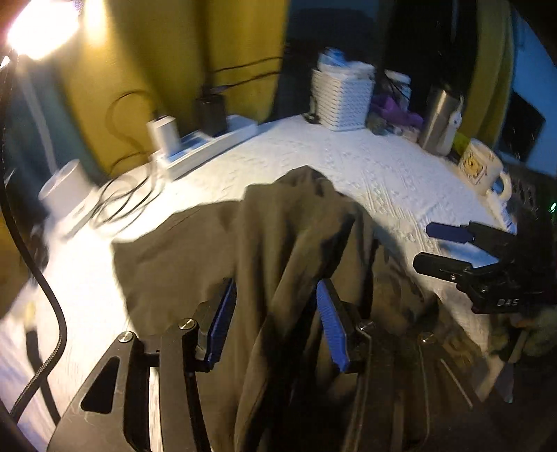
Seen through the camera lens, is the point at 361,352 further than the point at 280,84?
No

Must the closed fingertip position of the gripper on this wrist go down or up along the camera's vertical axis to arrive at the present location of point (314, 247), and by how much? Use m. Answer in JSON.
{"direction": "up", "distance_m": 0.021}

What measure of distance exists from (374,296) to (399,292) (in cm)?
2.2

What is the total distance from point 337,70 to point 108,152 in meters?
0.424

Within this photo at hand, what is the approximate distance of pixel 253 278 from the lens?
0.157 metres

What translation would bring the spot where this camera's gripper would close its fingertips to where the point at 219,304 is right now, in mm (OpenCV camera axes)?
(-25, -1, -42)

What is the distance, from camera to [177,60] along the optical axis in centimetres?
22.2

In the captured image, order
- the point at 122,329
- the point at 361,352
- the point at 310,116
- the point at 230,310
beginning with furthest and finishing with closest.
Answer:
the point at 310,116, the point at 122,329, the point at 230,310, the point at 361,352

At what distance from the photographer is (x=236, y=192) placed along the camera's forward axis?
0.903 ft

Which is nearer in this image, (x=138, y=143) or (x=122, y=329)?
(x=122, y=329)

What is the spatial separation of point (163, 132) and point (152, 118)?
0.042 metres

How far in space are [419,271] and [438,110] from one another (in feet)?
1.183

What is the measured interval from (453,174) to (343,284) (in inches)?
15.42

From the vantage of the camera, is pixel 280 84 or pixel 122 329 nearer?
pixel 122 329

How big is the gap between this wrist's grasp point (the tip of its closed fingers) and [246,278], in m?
0.036

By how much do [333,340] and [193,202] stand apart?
0.243 meters

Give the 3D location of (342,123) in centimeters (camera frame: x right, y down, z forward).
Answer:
(12.9, -20.9, 37.4)

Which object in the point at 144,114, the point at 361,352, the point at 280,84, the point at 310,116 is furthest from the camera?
the point at 310,116

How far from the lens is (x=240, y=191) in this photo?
277 mm

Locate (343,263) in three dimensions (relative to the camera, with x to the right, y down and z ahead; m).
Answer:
(0.052, 0.026, 0.161)

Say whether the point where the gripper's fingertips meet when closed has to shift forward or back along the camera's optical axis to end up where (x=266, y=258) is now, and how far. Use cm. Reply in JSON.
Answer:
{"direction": "forward", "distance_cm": 3.7}

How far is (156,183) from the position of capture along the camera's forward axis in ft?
0.944

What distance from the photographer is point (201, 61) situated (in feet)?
0.834

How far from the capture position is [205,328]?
0.239 feet

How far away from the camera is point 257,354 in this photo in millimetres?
115

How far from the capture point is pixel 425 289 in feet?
0.626

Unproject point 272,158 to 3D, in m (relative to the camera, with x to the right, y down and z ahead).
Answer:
(-0.008, -0.111, 0.323)
